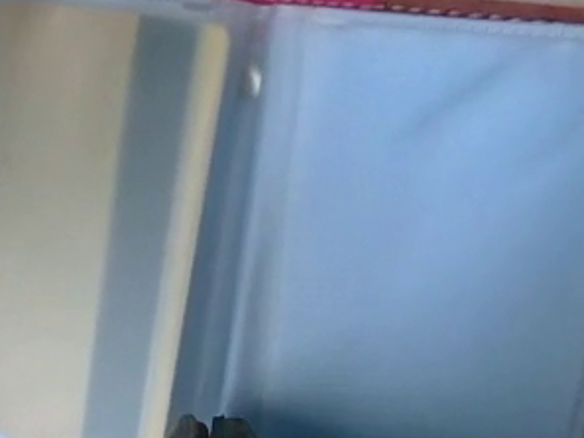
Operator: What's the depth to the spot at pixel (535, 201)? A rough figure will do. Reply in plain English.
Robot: The spot at pixel (535, 201) appears at a camera distance of 0.12 metres.
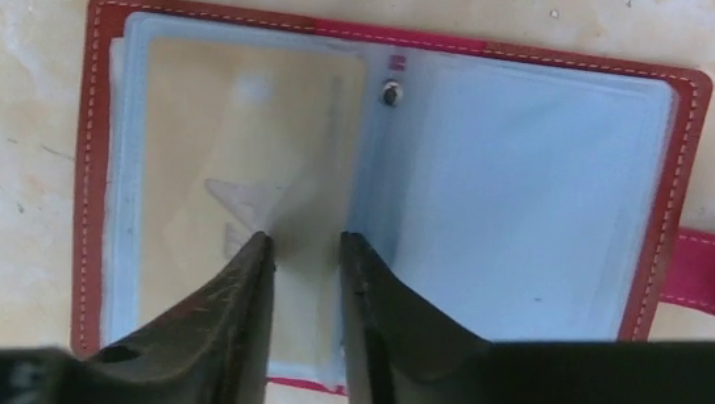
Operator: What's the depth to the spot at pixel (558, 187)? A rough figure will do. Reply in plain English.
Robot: The spot at pixel (558, 187) appears at a camera distance of 0.15 metres.
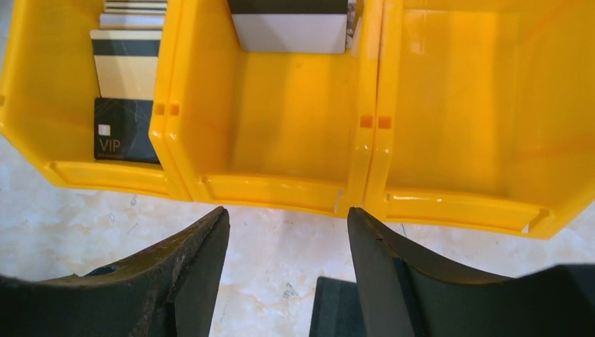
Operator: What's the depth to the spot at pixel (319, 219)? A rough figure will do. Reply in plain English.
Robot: The spot at pixel (319, 219) appears at a camera distance of 0.24 metres.
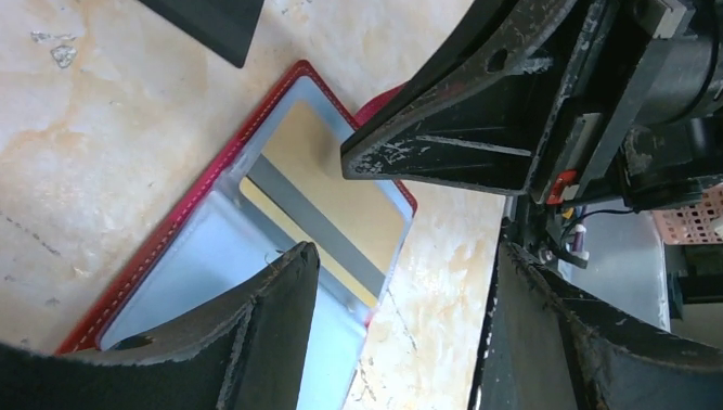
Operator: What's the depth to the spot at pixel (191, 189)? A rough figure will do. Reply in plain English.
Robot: The spot at pixel (191, 189) appears at a camera distance of 0.17 metres.
